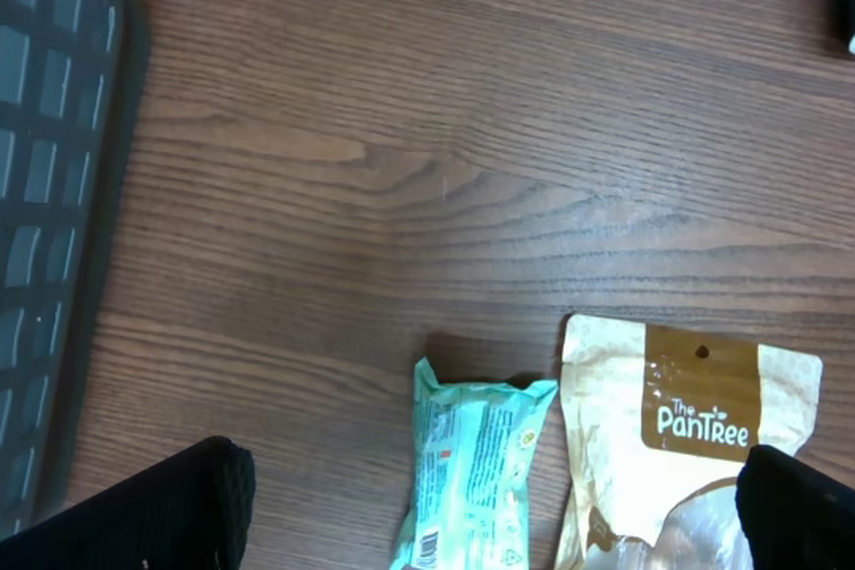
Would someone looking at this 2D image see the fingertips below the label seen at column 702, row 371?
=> yes
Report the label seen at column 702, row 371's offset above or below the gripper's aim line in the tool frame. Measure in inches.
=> down 4 inches
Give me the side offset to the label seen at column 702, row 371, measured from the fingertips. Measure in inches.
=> right 5 inches
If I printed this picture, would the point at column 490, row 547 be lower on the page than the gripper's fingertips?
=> yes
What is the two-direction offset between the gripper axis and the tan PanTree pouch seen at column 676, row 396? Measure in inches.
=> right 4 inches, then down 4 inches
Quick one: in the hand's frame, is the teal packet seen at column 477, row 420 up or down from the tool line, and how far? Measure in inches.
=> down 4 inches
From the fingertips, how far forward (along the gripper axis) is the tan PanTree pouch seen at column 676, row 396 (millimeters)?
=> about 149 millimeters
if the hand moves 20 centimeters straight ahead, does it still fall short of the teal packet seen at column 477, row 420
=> no
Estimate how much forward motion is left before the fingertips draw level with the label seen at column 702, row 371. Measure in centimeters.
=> about 16 centimeters
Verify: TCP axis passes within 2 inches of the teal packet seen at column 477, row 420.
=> no
